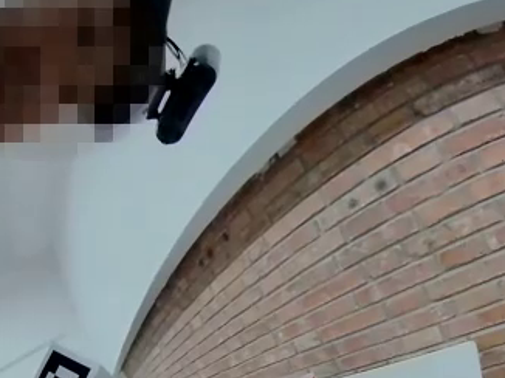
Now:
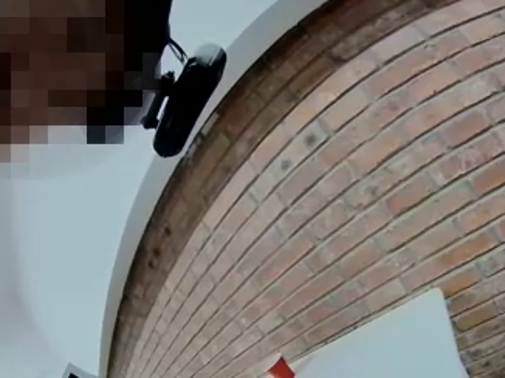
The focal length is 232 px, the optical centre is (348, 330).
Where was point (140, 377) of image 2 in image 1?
[161, 362]
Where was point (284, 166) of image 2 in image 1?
[351, 204]
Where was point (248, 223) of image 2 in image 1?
[307, 248]
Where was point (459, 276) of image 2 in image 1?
[494, 333]
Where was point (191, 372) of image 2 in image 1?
[215, 370]
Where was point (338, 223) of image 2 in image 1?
[392, 266]
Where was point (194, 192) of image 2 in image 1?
[259, 208]
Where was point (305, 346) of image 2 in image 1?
[336, 370]
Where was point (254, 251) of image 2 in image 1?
[307, 275]
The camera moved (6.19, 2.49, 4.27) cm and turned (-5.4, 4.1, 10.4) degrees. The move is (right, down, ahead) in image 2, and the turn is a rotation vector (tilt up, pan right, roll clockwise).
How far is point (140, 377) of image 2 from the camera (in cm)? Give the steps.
In image 1: (161, 362)
Lens distortion: too large to triangulate
Depth ≈ 129.4 cm
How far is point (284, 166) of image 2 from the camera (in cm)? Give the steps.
In image 1: (351, 204)
Lens distortion: too large to triangulate
Depth ≈ 49.7 cm
